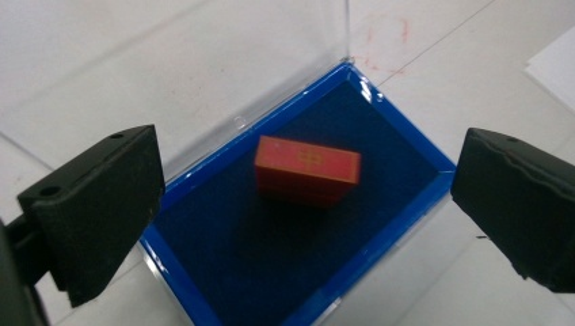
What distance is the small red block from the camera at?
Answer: about 10.4 cm
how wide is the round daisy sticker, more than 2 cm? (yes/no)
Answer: I can't spot any round daisy sticker.
